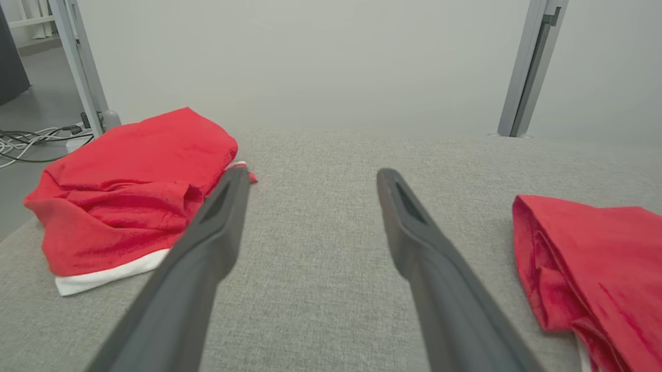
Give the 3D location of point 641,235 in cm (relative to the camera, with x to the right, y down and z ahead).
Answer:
(21.0, 3.4, 22.7)

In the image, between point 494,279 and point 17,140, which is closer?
point 494,279

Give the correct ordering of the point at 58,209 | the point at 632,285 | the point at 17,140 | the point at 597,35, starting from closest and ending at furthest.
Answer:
1. the point at 632,285
2. the point at 58,209
3. the point at 597,35
4. the point at 17,140

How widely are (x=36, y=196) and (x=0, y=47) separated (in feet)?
6.242

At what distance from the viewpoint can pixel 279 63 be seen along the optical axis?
72.6 centimetres

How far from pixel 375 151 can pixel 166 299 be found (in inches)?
13.87

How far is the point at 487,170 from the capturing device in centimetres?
35.8

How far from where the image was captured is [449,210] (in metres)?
0.302

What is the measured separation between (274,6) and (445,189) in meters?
0.547

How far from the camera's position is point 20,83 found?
162.0cm

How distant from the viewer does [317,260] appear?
0.844ft

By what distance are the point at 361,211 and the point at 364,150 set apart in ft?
0.401

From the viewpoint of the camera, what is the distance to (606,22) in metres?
0.589

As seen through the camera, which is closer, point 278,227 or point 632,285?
point 632,285

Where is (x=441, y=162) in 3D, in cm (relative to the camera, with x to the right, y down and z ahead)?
(12.4, -2.7, 37.6)

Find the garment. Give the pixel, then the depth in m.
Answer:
(644,273), 0.201 m

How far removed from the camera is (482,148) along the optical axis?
0.404 meters

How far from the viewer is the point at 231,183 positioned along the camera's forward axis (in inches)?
3.72
